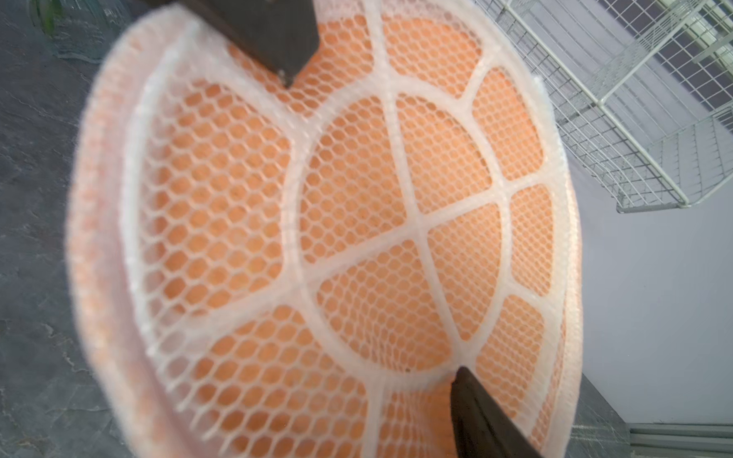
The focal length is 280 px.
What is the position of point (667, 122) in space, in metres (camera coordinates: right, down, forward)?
(0.329, -0.108, 0.303)

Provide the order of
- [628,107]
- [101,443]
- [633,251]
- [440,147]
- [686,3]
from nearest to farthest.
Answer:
[440,147] → [101,443] → [686,3] → [628,107] → [633,251]

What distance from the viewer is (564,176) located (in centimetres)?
12.7

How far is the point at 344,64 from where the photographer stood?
8.3 centimetres

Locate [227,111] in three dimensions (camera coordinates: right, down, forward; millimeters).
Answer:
(-32, -26, 65)

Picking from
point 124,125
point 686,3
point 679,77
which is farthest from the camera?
point 679,77

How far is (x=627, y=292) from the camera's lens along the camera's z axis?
42.0cm

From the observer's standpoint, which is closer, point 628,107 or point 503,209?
point 503,209

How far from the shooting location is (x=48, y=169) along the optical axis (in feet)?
0.955

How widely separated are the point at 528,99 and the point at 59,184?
424 mm

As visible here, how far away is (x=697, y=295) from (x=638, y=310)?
0.066m

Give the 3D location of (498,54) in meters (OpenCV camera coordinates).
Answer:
(0.053, -0.066, 0.112)

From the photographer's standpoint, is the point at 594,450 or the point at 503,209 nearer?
the point at 503,209

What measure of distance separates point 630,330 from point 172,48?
2.043 ft

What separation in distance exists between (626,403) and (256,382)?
2.325ft

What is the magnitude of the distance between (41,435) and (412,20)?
361 mm

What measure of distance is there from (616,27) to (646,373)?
0.487 meters

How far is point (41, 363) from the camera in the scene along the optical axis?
0.231 metres

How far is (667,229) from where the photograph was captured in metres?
0.362

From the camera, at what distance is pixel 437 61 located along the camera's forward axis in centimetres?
10.0

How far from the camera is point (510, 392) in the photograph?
0.293 feet

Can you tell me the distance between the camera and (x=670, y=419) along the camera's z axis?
468 mm
